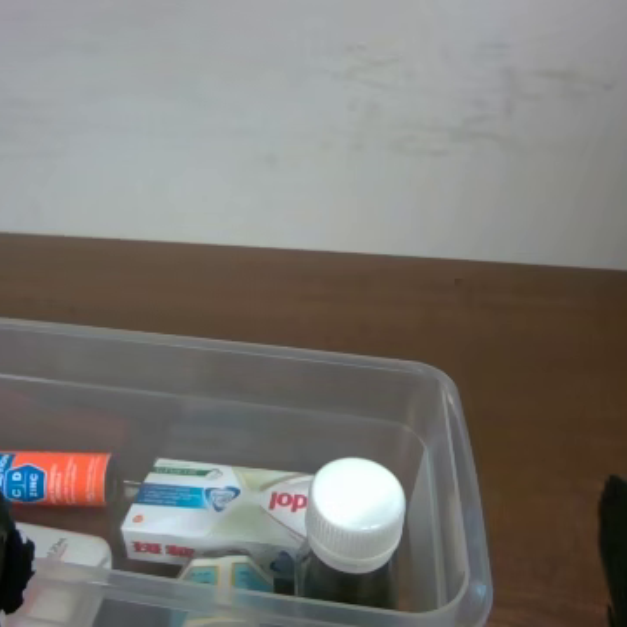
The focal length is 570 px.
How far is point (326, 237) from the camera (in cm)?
62.1
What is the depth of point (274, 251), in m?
0.628
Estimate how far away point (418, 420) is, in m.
0.272
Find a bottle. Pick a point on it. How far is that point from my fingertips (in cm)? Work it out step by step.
Where the fingertips would meet: pixel (281, 518), depth: about 9.5 cm
Bottle: pixel (359, 504), depth: about 17.3 cm
Forward = object depth - fingertip depth = 17.3 - 9.5 = 7.8 cm
Right of the fingertips: about 2.4 cm
Down from the fingertips: about 2.4 cm
Total distance = sqrt(forward^2 + right^2 + down^2) = sqrt(7.8^2 + 2.4^2 + 2.4^2) = 8.5 cm
